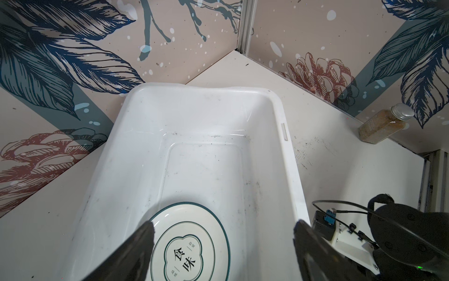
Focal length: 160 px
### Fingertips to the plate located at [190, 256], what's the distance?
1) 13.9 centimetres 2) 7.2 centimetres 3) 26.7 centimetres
3) 26.7 centimetres

